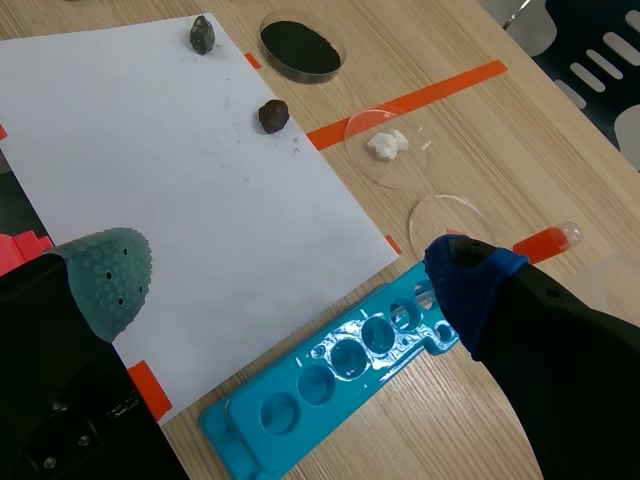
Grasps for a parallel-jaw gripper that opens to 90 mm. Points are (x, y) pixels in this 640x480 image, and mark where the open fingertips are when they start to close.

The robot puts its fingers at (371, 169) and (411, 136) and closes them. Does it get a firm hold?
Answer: Yes

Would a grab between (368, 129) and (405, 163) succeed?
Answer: Yes

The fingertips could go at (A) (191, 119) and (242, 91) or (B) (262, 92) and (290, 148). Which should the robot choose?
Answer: B

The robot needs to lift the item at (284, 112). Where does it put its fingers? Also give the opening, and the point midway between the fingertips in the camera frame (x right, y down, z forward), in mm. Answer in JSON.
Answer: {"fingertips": [[246, 111], [298, 129]], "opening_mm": 47, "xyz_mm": [-47, -102, 340]}

